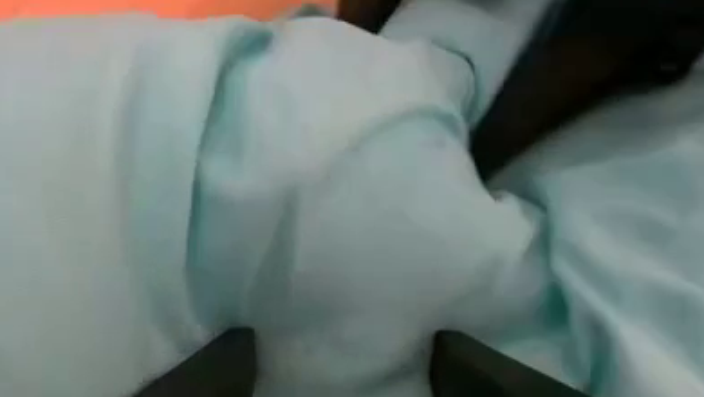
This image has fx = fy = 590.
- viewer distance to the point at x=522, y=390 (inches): 3
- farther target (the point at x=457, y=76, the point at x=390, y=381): point at x=457, y=76
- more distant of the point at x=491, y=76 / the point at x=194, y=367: point at x=491, y=76
